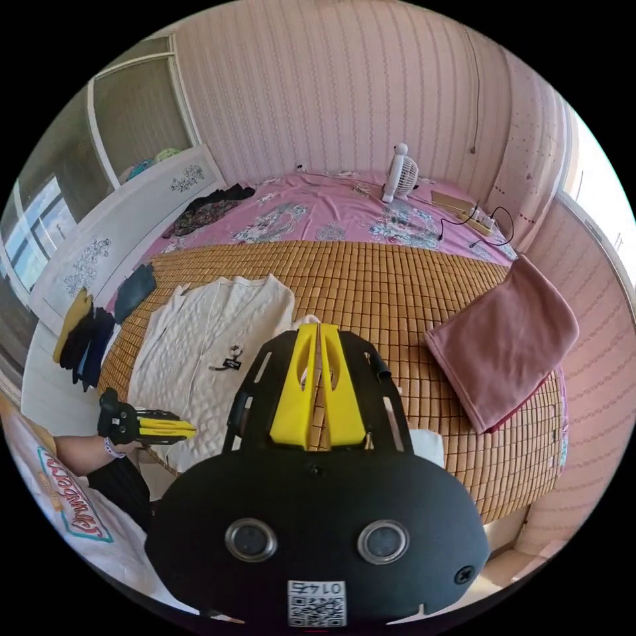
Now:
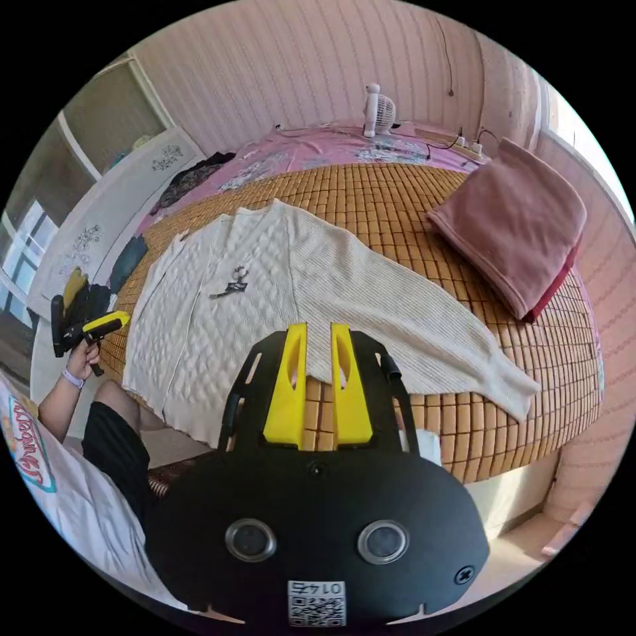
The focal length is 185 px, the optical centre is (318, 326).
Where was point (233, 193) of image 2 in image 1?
[247, 250]
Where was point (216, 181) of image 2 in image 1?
[232, 225]
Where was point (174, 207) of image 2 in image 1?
[187, 241]
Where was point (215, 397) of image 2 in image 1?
hidden
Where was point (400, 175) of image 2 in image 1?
[410, 265]
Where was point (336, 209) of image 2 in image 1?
[343, 306]
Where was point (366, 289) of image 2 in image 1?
hidden
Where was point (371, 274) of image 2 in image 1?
hidden
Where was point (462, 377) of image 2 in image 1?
hidden
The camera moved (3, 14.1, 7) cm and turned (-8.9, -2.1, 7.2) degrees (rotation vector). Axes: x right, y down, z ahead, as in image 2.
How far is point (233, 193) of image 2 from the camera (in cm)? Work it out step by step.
Same point in image 1: (247, 250)
Lens distortion: too large to triangulate
Depth: about 55.9 cm
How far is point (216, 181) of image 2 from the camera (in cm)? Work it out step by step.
Same point in image 1: (232, 225)
Lens distortion: too large to triangulate
Depth: about 69.9 cm
